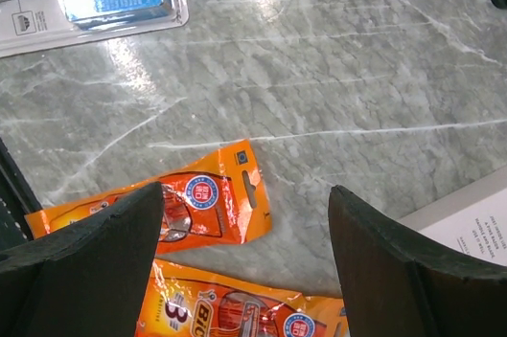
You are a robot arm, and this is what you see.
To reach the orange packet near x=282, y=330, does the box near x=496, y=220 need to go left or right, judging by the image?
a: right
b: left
b
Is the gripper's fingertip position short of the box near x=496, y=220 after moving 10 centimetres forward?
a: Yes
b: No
b
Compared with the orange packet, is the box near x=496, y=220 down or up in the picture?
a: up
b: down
a
